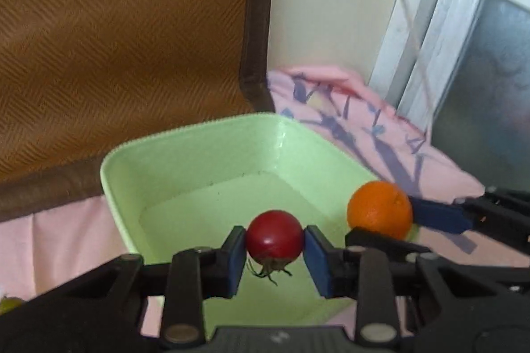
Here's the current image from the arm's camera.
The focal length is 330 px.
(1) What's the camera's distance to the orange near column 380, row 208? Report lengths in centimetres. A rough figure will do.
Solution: ~18 centimetres
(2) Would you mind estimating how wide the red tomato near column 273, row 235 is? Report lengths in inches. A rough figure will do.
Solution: ~1 inch
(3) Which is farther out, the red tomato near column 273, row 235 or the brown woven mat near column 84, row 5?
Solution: the brown woven mat
